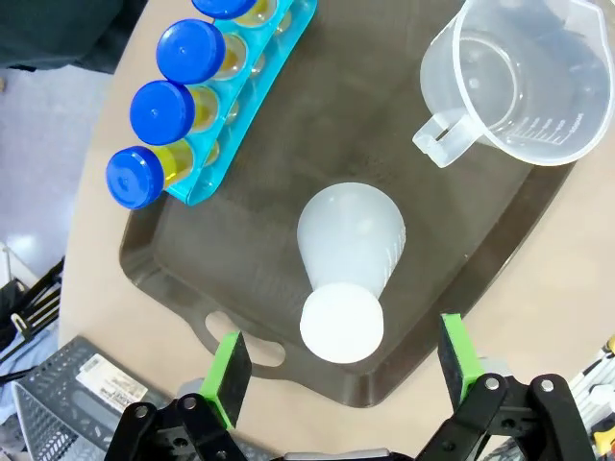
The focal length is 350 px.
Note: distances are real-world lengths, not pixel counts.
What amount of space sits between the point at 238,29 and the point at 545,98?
208mm

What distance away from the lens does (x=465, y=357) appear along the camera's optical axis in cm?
10.1

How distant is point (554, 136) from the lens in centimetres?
15.7

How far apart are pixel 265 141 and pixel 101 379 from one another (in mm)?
347

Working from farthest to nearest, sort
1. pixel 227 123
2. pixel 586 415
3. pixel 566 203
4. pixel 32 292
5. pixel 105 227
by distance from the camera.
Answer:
pixel 32 292, pixel 586 415, pixel 105 227, pixel 566 203, pixel 227 123

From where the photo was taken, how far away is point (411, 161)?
0.26 meters

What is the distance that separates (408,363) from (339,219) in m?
0.16

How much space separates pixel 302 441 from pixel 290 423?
39mm

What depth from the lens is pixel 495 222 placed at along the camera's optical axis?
10.26 inches

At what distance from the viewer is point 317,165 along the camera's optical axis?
267 mm

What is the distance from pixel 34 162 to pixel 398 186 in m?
1.85

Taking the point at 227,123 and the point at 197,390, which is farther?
the point at 227,123

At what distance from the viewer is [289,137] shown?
10.34 inches

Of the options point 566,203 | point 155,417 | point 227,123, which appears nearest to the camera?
point 155,417

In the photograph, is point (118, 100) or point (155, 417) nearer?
point (155, 417)

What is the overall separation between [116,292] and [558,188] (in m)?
0.44

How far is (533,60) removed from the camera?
190 mm

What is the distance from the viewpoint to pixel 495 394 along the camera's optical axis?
0.08 meters

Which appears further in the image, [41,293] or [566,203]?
[41,293]

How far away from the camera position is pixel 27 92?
4.023 feet

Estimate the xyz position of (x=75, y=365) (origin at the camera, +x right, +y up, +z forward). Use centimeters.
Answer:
(-29.2, -16.1, 34.5)

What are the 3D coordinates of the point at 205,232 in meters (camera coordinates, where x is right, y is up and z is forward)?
(-0.093, 0.003, 0.302)

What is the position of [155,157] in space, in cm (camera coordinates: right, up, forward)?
(-8.3, 4.3, 17.3)
